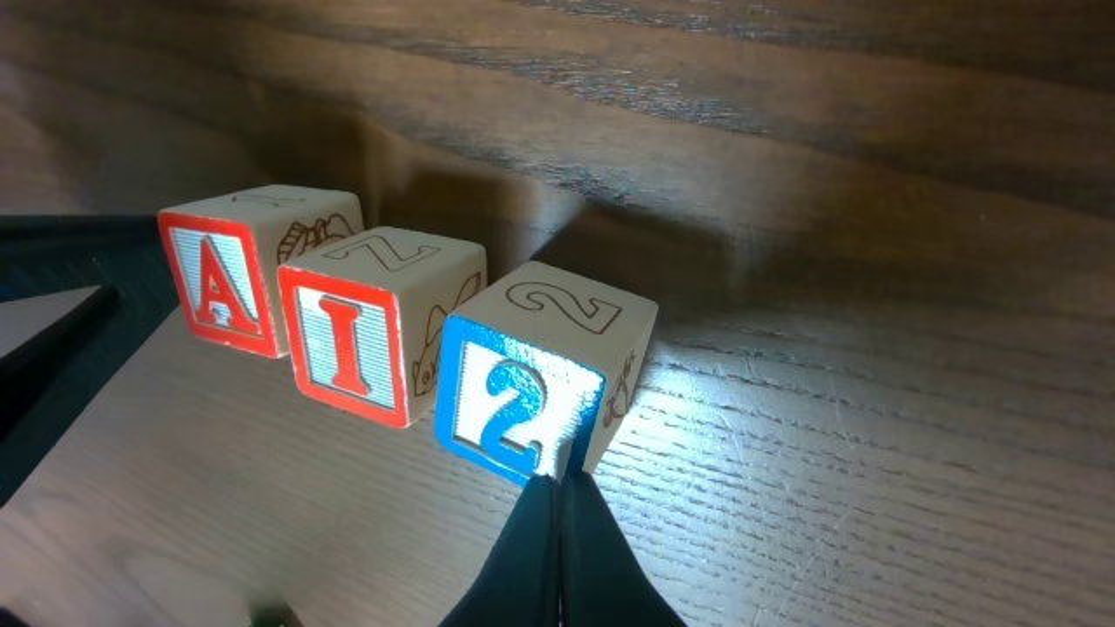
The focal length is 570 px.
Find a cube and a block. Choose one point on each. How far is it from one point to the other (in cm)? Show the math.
Cube: at (373, 289), depth ≈ 10.0 cm
Block: at (544, 345), depth ≈ 8.8 cm
Gap across the image ≈ 3.2 cm
Depth gap = 10.0 - 8.8 = 1.2 cm
Total distance = √(gap across the image² + depth gap²) = √(3.2² + 1.2²) = 3.4 cm
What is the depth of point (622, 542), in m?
0.072
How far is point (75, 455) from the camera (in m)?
0.268
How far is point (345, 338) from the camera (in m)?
0.107
